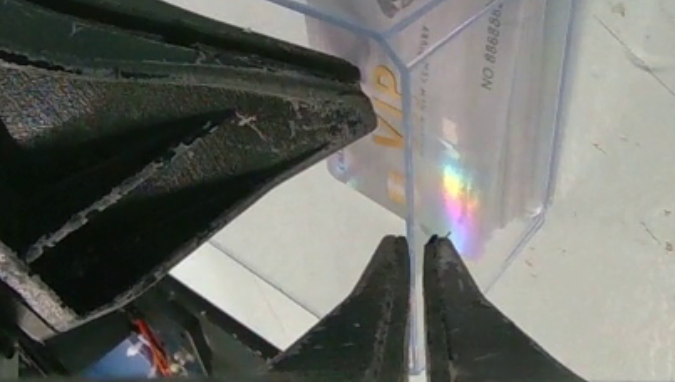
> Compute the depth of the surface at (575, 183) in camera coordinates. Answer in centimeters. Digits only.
18.6
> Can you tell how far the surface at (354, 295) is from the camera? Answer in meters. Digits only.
0.109
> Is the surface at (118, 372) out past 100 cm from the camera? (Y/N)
N
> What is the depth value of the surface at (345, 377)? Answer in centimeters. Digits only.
7.8
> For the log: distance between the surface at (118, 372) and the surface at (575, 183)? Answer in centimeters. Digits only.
43.5
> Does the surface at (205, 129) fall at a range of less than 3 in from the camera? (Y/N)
N
